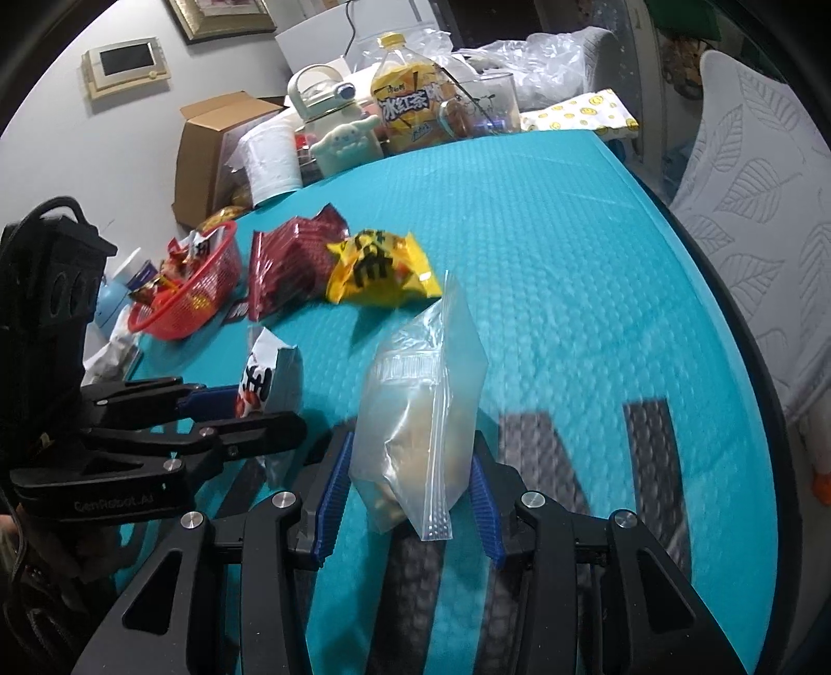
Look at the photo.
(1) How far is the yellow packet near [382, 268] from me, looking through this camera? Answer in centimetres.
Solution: 19.0
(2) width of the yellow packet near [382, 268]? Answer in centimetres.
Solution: 6.2
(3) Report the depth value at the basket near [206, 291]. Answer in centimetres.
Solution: 26.8
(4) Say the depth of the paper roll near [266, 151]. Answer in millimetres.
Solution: 371
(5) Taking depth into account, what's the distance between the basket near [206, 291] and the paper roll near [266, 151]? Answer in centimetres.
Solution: 26.0
